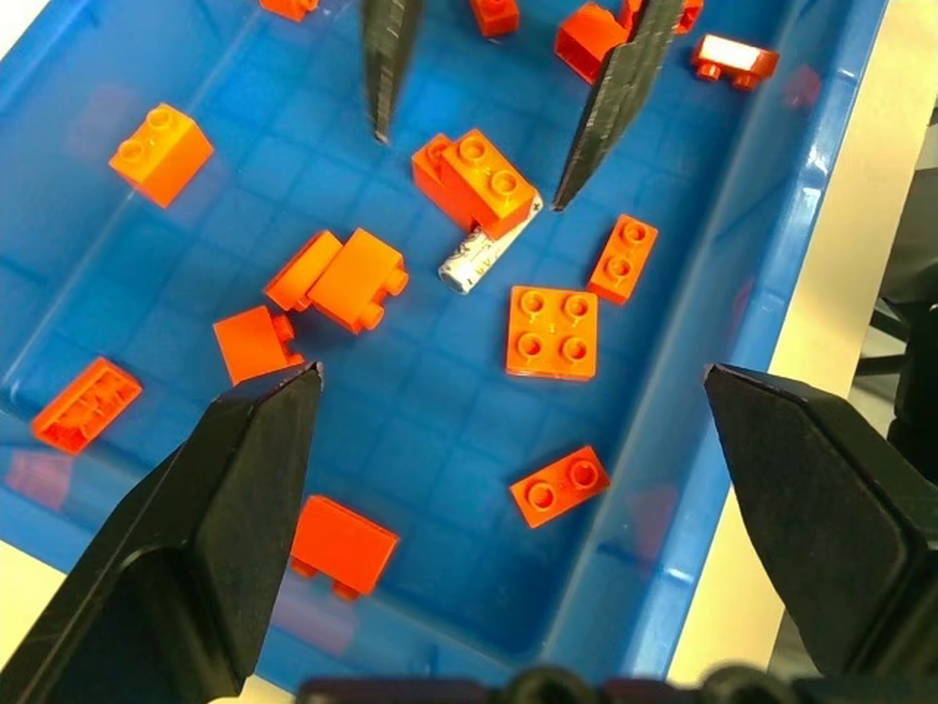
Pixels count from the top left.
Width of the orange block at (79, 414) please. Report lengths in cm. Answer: 1.8 cm
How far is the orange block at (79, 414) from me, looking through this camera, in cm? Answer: 19.0 cm
